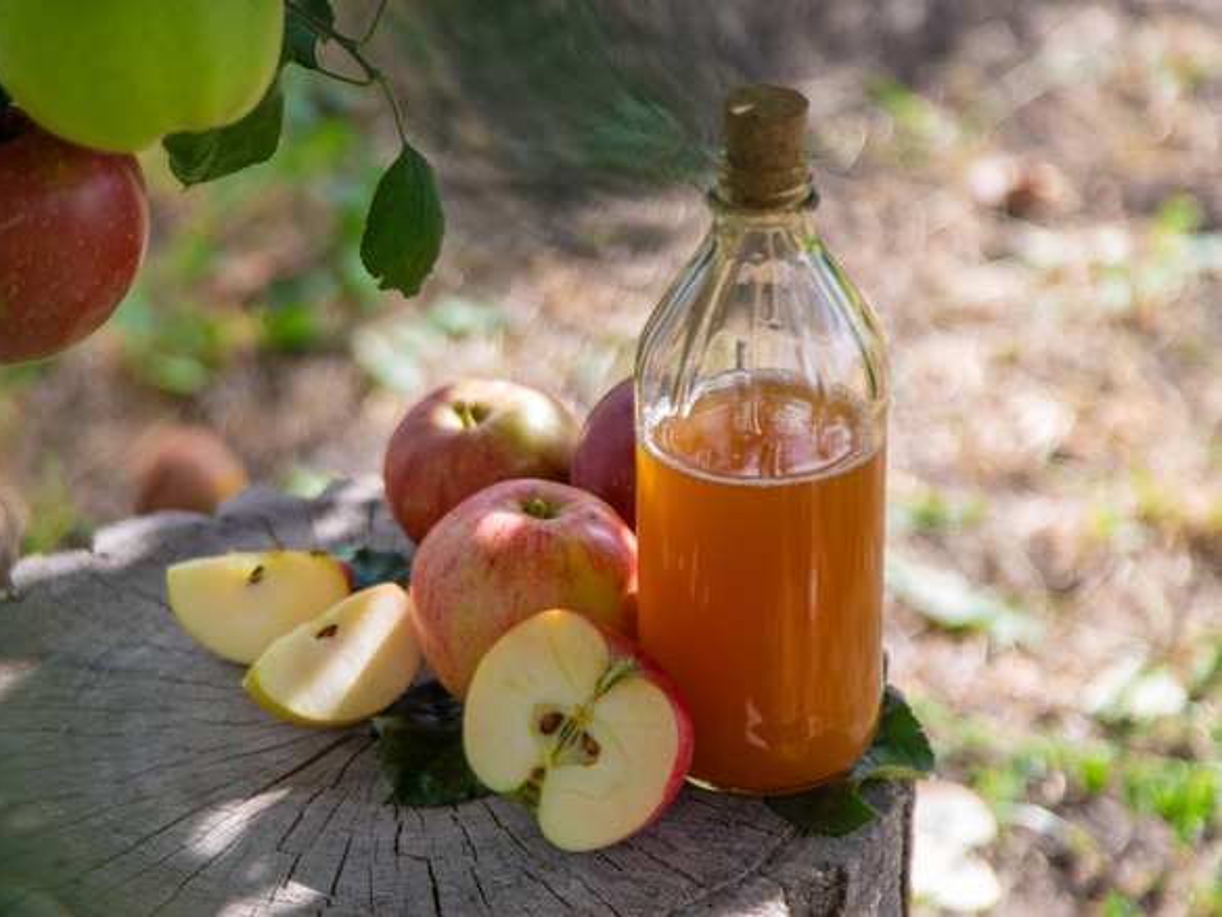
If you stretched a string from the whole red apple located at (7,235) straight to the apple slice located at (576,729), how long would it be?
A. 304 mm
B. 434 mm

A. 304 mm

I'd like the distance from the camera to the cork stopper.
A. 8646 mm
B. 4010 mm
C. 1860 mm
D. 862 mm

D. 862 mm

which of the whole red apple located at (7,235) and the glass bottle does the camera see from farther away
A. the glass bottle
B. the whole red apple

A. the glass bottle

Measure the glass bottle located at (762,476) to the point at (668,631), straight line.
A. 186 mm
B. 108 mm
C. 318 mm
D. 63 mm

D. 63 mm

